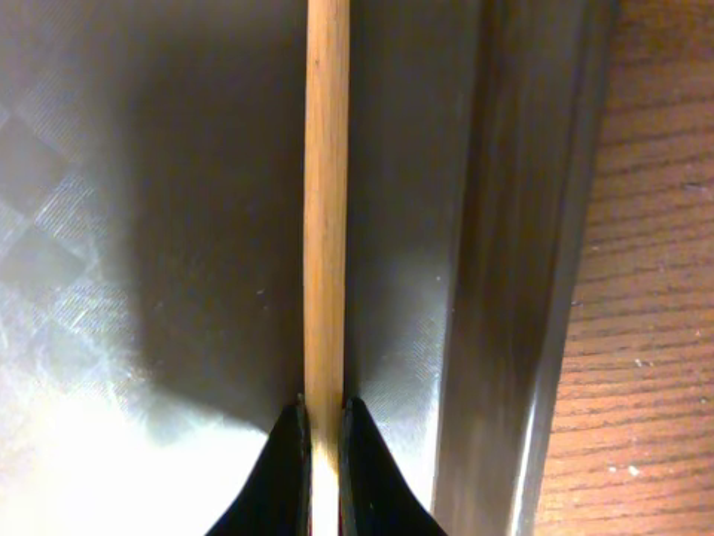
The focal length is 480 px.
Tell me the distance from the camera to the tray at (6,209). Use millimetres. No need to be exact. 78 mm
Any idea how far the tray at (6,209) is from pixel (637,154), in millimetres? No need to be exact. 114 mm
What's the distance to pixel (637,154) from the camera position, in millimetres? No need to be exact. 94 mm
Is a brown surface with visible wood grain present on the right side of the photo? Yes, a brown wood-grained surface is visible on the right side.
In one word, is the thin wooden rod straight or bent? Straight
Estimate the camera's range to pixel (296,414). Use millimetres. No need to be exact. 86 mm
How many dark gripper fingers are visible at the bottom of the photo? Two gripper fingers
